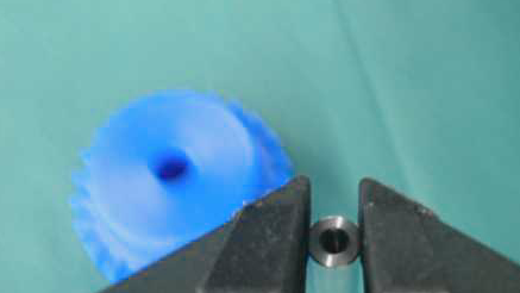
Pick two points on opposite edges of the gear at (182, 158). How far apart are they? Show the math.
Actual size ≈ 7.5 cm
Edge pixels: (73, 222), (256, 116)
Size in pixels = sqrt((256 - 73)^2 + (222 - 116)^2) = 211 px
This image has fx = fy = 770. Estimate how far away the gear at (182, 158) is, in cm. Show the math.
Depth = focal length * actual size / size in pixels = 770 * 7.5 / 211 = 27.4 cm
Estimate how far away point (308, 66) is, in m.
0.34
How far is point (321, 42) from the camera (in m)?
0.34
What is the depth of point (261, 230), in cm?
12.0
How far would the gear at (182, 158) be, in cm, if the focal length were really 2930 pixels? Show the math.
Depth = focal length * actual size / size in pixels = 2930 * 7.5 / 211 = 104.1 cm
